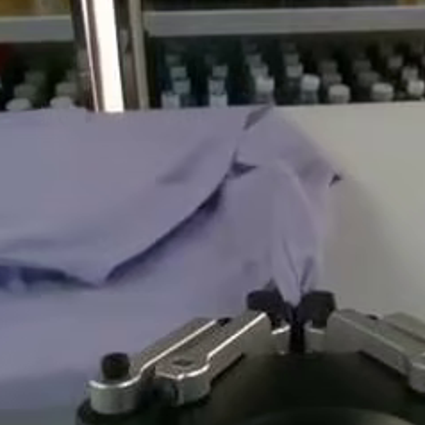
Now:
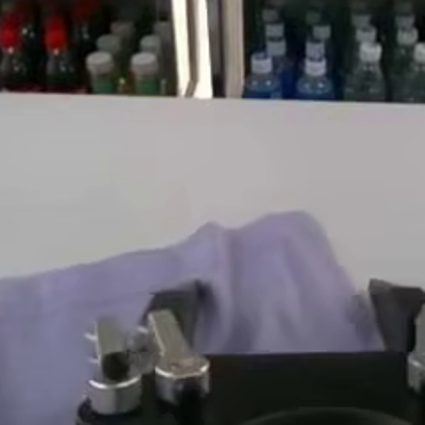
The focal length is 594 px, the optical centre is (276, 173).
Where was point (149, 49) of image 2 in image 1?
[65, 94]
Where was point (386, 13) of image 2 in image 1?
[274, 52]
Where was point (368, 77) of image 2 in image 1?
hidden
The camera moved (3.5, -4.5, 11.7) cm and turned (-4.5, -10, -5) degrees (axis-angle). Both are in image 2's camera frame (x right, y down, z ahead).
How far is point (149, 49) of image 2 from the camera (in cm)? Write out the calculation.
In image 1: (65, 94)
Lens distortion: small
Without the rotation = (65, 94) rotated by (4.5, 10, 5) degrees = (183, 37)
Disparity in x = 183 − 149 = 34 px
Pixels from centre = 183 − 276 = -93 px
Depth = (focal length × move right − pixels from centre × move ahead) ÷ disparity = (594 × 3.5 − (-93) × 11.7) ÷ 34 = (2079 − (-1088.1)) ÷ 34 = 3167.1 ÷ 34 = 93.1 cm
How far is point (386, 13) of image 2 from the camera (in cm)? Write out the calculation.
In image 1: (274, 52)
Lens distortion: small
Without the rotation = (274, 52) rotated by (4.5, 10, 5) degrees = (393, 5)
Disparity in y = 5 − 13 = -8 px, too small to triangulate
Depth by eye ≈ 102.3 cm
